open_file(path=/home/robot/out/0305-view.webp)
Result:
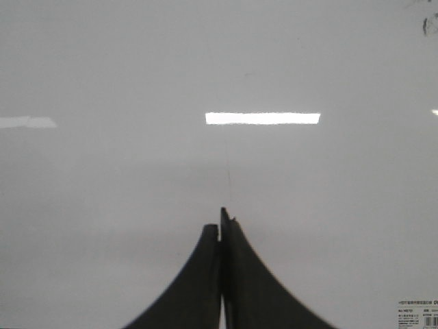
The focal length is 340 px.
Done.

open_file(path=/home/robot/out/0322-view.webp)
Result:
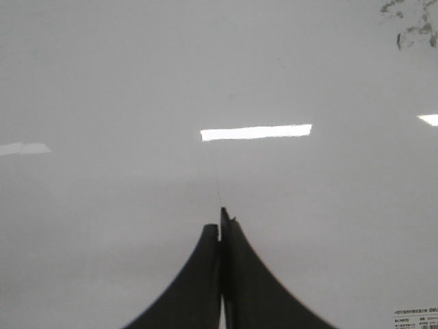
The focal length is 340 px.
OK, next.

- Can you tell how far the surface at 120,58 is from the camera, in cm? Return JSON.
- {"answer_cm": 32.1}
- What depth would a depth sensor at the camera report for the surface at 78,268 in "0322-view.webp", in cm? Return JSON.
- {"answer_cm": 33.1}
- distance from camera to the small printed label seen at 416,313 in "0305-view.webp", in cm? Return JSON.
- {"answer_cm": 31.9}
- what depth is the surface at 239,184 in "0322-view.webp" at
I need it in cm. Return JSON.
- {"answer_cm": 32.0}
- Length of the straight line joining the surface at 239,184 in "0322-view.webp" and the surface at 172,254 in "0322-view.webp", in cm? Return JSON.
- {"answer_cm": 9.3}
